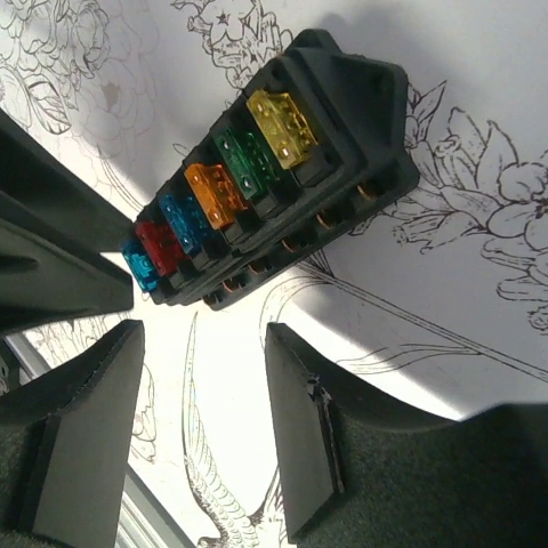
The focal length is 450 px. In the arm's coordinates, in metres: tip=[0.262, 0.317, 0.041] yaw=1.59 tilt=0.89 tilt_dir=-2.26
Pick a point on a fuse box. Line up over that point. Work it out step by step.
Fuse box: at (298, 148)
Going straight down, the gripper lands at: (259, 299)
Error right in the image ≈ 0.037 m
Error up in the image ≈ 0.060 m
Image right, in the arm's axes = (cos(yaw), sin(yaw)) = (cos(1.59), sin(1.59)) = (-0.019, 1.000)
Image up, in the arm's axes = (-sin(yaw), cos(yaw)) = (-1.000, -0.019)
Move = error right × image right + error up × image up = 0.037 × (-0.019, 1.000) + 0.060 × (-1.000, -0.019) = (-0.061, 0.036) m
Goal = tip + move = (0.262, 0.317) + (-0.061, 0.036) = (0.201, 0.353) m
Length of the move = √((-0.061)² + 0.036²) = 0.071 m
Lined up before the move (within 0.02 m)? 0.071 ≥ 0.02, so no
